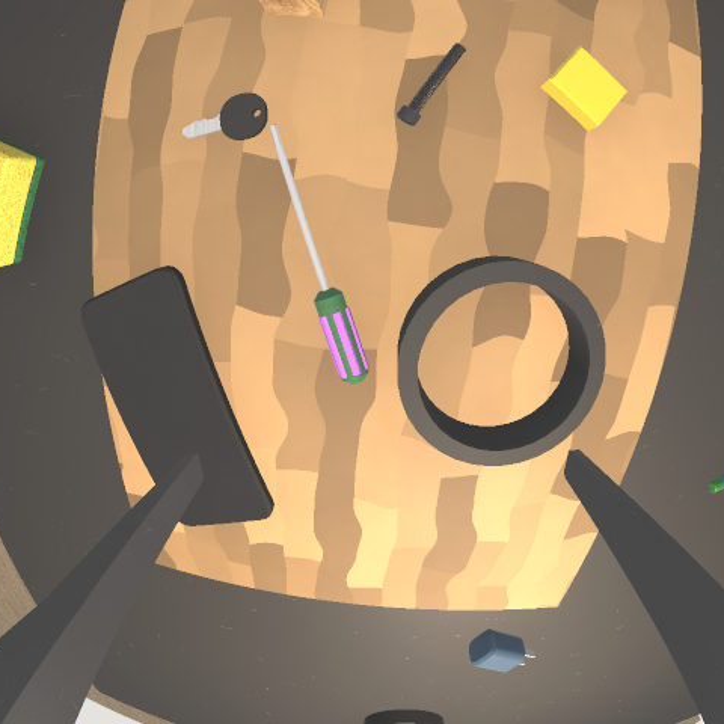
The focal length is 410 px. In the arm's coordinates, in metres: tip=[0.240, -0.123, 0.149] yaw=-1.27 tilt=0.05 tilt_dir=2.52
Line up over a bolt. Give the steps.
Bolt: at (430, 86)
Where the gripper would land: (389, 365)
Offset right in the image ≈ 0.017 m
Offset up in the image ≈ 0.126 m
Image right, in the arm's axes = (cos(yaw), sin(yaw)) = (cos(-1.27), sin(-1.27)) = (0.296, -0.955)
Image up, in the arm's axes = (-sin(yaw), cos(yaw)) = (0.955, 0.296)
Move = offset right · image right + offset up · image up = 0.017 · (0.296, -0.955) + 0.126 · (0.955, 0.296) = (0.125, 0.021) m
Target = tip + move = (0.240, -0.123) + (0.125, 0.021) = (0.365, -0.102) m
Distance to move = √(0.125² + 0.021²) = 0.127 m
Lined up already (within 0.02 m)? 0.127 ≥ 0.02, so no
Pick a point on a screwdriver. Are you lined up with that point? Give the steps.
Screwdriver: at (328, 299)
Where the gripper would land: (389, 365)
Offset right in the image ≈ -0.025 m
Offset up in the image ≈ 0.034 m
Image right, in the arm's axes = (cos(yaw), sin(yaw)) = (cos(-1.27), sin(-1.27)) = (0.296, -0.955)
Image up, in the arm's axes = (-sin(yaw), cos(yaw)) = (0.955, 0.296)
Move = offset right · image right + offset up · image up = -0.025 · (0.296, -0.955) + 0.034 · (0.955, 0.296) = (0.025, 0.034) m
Target = tip + move = (0.240, -0.123) + (0.025, 0.034) = (0.265, -0.089) m
Distance to move = √(0.025² + 0.034²) = 0.042 m
Lined up (within 0.02 m)? 0.042 ≥ 0.02, so no
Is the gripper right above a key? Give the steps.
Key: at (234, 119)
Where the gripper would land: (389, 365)
Offset right in the image ≈ -0.070 m
Offset up in the image ≈ 0.117 m
Image right, in the arm's axes = (cos(yaw), sin(yaw)) = (cos(-1.27), sin(-1.27)) = (0.296, -0.955)
Image up, in the arm's axes = (-sin(yaw), cos(yaw)) = (0.955, 0.296)
Move = offset right · image right + offset up · image up = -0.070 · (0.296, -0.955) + 0.117 · (0.955, 0.296) = (0.091, 0.101) m
Target = tip + move = (0.240, -0.123) + (0.091, 0.101) = (0.331, -0.022) m
Distance to move = √(0.091² + 0.101²) = 0.136 m
Lined up (within 0.02 m)? 0.136 ≥ 0.02, so no
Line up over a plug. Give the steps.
Plug: at (498, 650)
Where the gripper would land: (389, 365)
Offset right in the image ≈ 0.080 m
Offset up in the image ≈ -0.213 m
Image right, in the arm's axes = (cos(yaw), sin(yaw)) = (cos(-1.27), sin(-1.27)) = (0.296, -0.955)
Image up, in the arm's axes = (-sin(yaw), cos(yaw)) = (0.955, 0.296)
Move = offset right · image right + offset up · image up = 0.080 · (0.296, -0.955) + (-0.213) · (0.955, 0.296) = (-0.180, -0.139) m
Target = tip + move = (0.240, -0.123) + (-0.180, -0.139) = (0.060, -0.262) m
Distance to move = √((-0.180)² + (-0.139)²) = 0.227 m
Lined up already (within 0.02 m)? 0.227 ≥ 0.02, so no
